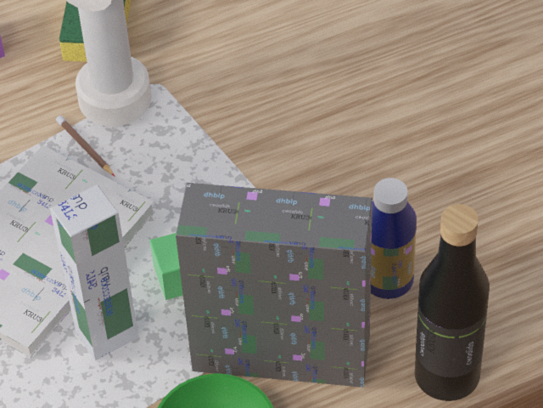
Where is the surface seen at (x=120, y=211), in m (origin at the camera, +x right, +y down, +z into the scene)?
(-0.146, 0.007, 1.762)

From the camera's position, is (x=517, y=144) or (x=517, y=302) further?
(x=517, y=144)

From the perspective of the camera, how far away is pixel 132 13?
1951mm

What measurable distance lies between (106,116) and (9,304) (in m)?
0.241

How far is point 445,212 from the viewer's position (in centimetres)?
148.0

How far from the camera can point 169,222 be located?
177.3 centimetres

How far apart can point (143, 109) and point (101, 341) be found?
29.5 centimetres

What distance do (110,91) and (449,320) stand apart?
47.6 cm

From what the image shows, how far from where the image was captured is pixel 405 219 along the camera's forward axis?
5.360 ft

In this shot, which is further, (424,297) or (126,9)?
(126,9)

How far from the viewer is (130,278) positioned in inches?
68.24

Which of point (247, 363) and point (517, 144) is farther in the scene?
point (517, 144)

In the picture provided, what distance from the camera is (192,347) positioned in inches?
64.29

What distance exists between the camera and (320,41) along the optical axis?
6.288ft

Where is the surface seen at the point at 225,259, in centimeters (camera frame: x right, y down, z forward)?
(-3.9, 4.7, 152.0)

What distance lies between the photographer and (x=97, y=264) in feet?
5.166

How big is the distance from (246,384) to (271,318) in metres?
0.082
